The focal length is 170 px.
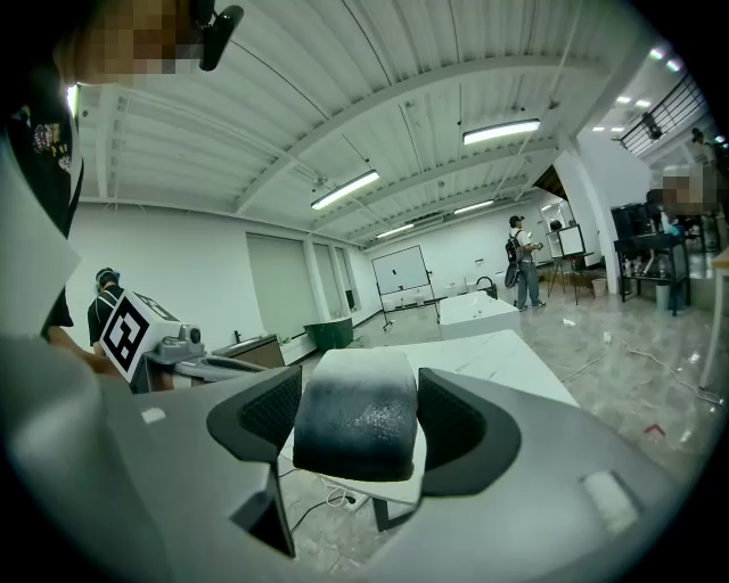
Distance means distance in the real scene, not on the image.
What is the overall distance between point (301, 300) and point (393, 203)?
3175 millimetres

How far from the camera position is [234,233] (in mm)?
2415

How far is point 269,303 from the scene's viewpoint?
9.761 ft

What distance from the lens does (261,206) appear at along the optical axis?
2.667 m

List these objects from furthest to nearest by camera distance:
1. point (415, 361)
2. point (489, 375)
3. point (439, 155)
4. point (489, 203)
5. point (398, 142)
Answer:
point (489, 203)
point (439, 155)
point (398, 142)
point (415, 361)
point (489, 375)

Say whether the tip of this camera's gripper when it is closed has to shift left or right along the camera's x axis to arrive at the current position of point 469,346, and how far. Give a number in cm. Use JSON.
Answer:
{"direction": "right", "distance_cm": 46.2}

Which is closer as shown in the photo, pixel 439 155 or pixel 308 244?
pixel 439 155

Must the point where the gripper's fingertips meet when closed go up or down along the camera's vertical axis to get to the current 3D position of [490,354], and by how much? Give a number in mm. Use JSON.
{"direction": "down", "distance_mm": 198}

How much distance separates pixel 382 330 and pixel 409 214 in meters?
3.266

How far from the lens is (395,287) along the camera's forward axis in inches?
157.93

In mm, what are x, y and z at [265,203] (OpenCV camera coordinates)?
(-1691, -1459, 2621)

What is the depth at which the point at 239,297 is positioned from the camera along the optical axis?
2.333 meters

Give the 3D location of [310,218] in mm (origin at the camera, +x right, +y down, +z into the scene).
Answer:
(-1189, -1565, 3704)

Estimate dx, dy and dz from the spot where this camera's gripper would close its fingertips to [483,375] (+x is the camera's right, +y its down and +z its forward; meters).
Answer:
(0.380, 0.221, 0.322)

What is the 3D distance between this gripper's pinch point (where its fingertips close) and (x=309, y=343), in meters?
3.662

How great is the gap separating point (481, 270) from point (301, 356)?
5245 millimetres

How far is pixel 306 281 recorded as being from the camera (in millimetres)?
4007

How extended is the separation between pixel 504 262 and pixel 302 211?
18.092ft

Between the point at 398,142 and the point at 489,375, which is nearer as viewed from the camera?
the point at 489,375

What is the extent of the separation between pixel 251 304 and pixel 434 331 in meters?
3.252

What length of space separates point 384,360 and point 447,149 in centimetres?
339.7

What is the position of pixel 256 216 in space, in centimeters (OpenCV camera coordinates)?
(-187.4, -123.4, 266.1)

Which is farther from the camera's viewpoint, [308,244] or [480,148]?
[308,244]

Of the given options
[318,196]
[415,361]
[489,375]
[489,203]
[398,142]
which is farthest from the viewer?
[489,203]

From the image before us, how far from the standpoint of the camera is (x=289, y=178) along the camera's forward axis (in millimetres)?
2213

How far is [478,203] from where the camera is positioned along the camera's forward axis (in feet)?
13.007

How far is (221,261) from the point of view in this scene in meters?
2.165
